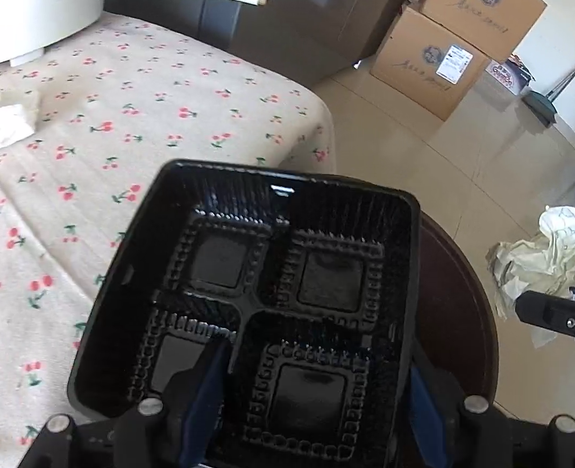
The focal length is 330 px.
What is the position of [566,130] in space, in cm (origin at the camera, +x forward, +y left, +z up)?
(173.9, -206.5, 83.8)

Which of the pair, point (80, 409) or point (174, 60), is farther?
point (174, 60)

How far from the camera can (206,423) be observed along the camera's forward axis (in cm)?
7.8

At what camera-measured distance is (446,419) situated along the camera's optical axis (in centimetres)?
6.4

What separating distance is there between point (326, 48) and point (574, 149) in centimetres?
238.9

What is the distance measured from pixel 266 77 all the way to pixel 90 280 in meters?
0.244

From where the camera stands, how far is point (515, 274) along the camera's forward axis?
0.504 ft

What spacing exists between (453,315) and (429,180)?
0.606 meters

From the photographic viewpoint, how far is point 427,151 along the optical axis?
88.2 centimetres

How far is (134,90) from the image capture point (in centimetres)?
24.3

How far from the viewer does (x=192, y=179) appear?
0.145m

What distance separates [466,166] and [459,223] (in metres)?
0.290

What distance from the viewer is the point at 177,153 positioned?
0.690 ft

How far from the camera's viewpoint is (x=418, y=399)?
80 mm

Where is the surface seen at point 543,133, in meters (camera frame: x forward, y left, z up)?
(1.593, -1.625, 0.693)

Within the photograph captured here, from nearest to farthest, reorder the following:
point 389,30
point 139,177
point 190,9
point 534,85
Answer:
point 139,177
point 190,9
point 389,30
point 534,85

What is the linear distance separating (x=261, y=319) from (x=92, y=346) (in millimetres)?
65

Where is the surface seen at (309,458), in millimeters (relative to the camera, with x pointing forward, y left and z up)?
(94, -6, -76)

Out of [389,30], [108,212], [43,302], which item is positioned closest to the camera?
[43,302]

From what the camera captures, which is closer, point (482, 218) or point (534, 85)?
point (482, 218)

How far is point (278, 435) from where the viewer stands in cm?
10.1

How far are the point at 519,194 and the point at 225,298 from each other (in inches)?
47.79

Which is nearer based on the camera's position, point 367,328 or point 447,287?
point 367,328
